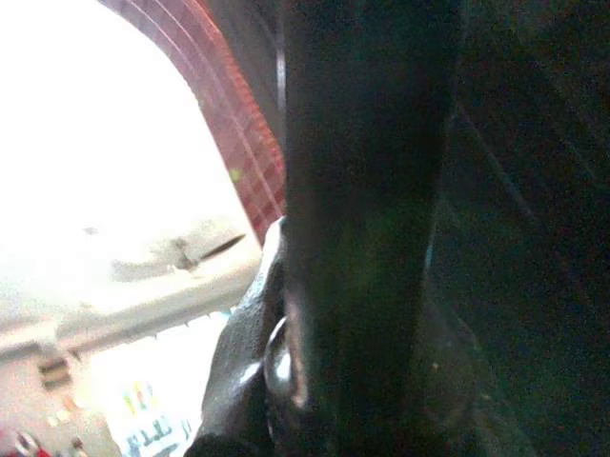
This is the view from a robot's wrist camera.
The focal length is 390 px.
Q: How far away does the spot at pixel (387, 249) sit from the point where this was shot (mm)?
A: About 62 mm
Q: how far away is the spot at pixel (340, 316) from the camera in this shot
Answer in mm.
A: About 63 mm
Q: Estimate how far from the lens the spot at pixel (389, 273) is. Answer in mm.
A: About 63 mm
